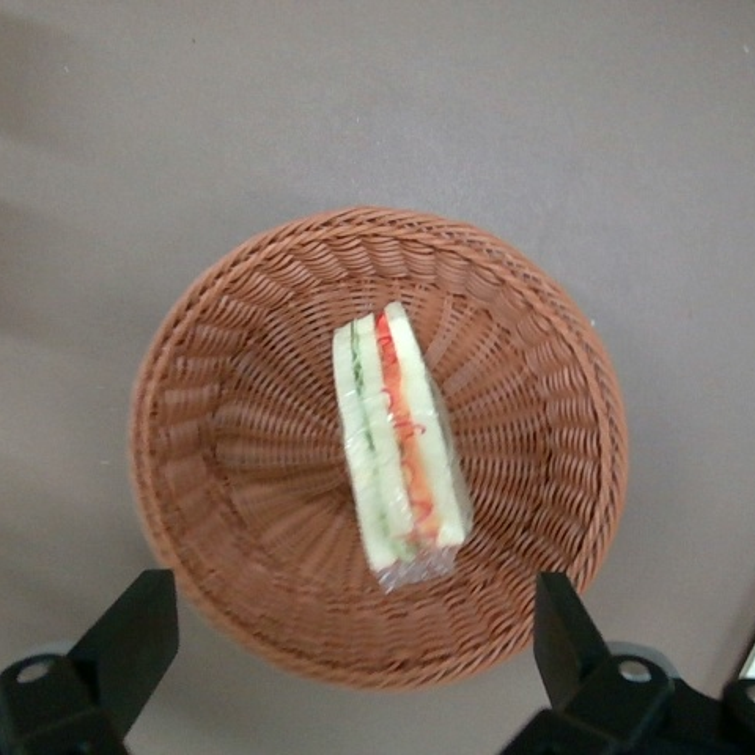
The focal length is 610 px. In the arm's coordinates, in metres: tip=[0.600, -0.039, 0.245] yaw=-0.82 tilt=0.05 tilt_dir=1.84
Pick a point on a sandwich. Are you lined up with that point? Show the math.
Sandwich: pixel (398, 449)
Spot straight below the gripper: (392, 451)
Gap right in the picture ≈ 0.003 m
Gap up in the picture ≈ 0.000 m
Picture right, in the arm's axes = (cos(yaw), sin(yaw)) = (cos(-0.82), sin(-0.82)) = (0.682, -0.731)
Picture up, in the arm's axes = (-sin(yaw), cos(yaw)) = (0.731, 0.682)
Move = gap right × picture right + gap up × picture up = 0.003 × (0.682, -0.731) + 0.000 × (0.731, 0.682) = (0.002, -0.002) m
Target = tip + move = (0.600, -0.039) + (0.002, -0.002) = (0.602, -0.041) m
Length of the move = √(0.002² + (-0.002)²) = 0.003 m
Lined up (within 0.02 m)? 0.003 < 0.02, so yes
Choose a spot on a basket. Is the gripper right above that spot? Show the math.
Basket: pixel (214, 474)
Spot straight below the gripper: (392, 451)
Gap right in the picture ≈ -0.124 m
Gap up in the picture ≈ -0.039 m
Picture right, in the arm's axes = (cos(yaw), sin(yaw)) = (cos(-0.82), sin(-0.82)) = (0.682, -0.731)
Picture up, in the arm's axes = (-sin(yaw), cos(yaw)) = (0.731, 0.682)
Move = gap right × picture right + gap up × picture up = -0.124 × (0.682, -0.731) + (-0.039) × (0.731, 0.682) = (-0.113, 0.064) m
Target = tip + move = (0.600, -0.039) + (-0.113, 0.064) = (0.487, 0.025) m
Length of the move = √((-0.113)² + 0.064²) = 0.130 m
Lined up (within 0.02 m)? 0.130 ≥ 0.02, so no
